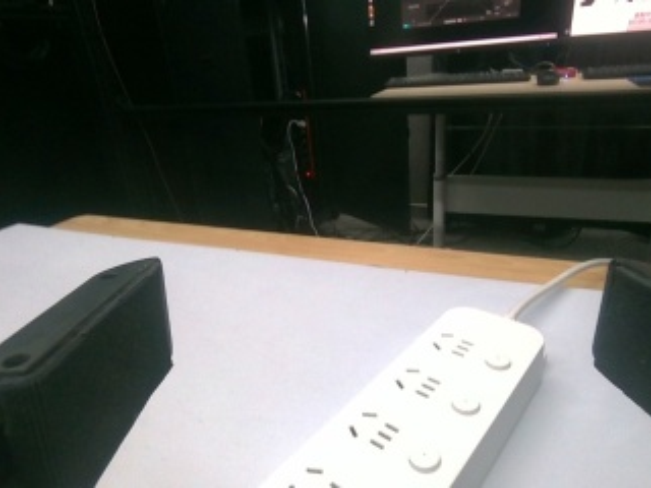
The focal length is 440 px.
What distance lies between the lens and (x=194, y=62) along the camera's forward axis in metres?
1.56

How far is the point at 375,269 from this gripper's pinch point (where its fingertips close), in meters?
0.34

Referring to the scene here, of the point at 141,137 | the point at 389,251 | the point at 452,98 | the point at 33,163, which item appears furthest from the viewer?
the point at 141,137

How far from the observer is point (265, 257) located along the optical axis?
50.0 centimetres

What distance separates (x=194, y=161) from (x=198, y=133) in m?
0.11

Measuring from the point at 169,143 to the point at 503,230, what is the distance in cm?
152.6

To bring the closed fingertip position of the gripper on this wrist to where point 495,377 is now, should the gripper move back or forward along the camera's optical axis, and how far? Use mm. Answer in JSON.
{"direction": "forward", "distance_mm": 136}

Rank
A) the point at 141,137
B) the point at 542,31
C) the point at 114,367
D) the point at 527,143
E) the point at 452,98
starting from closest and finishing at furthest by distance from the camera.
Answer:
the point at 114,367 < the point at 452,98 < the point at 542,31 < the point at 141,137 < the point at 527,143

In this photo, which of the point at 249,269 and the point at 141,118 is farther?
the point at 141,118

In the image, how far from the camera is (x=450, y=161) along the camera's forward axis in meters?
2.11

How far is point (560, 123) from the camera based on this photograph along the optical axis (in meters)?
1.86

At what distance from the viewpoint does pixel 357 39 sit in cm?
200.6

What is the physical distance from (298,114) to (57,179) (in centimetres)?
79.8

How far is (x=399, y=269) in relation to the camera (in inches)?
18.93

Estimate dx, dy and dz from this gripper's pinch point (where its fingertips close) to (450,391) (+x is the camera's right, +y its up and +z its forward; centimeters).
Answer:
(5.8, -7.4, 12.8)

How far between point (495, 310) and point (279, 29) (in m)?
2.00

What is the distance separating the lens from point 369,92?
2067mm

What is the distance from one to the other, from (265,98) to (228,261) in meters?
1.60

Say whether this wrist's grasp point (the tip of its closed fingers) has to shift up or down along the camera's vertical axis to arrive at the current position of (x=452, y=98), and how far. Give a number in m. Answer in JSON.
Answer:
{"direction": "up", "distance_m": 0.352}

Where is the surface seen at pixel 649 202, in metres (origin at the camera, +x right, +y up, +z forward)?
(1.142, 0.147, 1.531)

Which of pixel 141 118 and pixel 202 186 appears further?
pixel 202 186

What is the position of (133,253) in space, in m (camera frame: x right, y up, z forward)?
(-0.234, -0.011, 0.539)

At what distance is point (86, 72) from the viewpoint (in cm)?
143.3

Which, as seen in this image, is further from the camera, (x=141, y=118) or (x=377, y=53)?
(x=377, y=53)

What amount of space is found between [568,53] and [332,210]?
1.28 metres

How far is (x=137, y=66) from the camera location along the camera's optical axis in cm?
149.8

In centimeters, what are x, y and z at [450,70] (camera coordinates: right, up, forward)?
(50.8, 70.6, 178.1)
